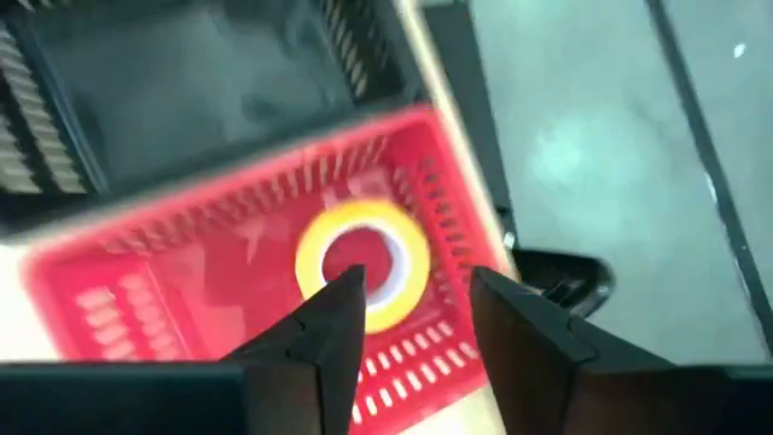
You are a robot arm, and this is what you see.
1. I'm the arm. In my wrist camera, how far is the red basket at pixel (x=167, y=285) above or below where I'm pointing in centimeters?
down: 3.8
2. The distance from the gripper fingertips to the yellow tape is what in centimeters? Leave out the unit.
8.0
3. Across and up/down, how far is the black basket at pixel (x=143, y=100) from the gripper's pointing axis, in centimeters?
left: 12.4, up: 4.3
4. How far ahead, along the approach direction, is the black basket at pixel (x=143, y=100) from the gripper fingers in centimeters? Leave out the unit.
9.3
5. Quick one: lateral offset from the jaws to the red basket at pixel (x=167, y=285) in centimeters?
left: 11.3
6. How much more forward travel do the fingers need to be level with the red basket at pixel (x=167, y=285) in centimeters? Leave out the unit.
6.4
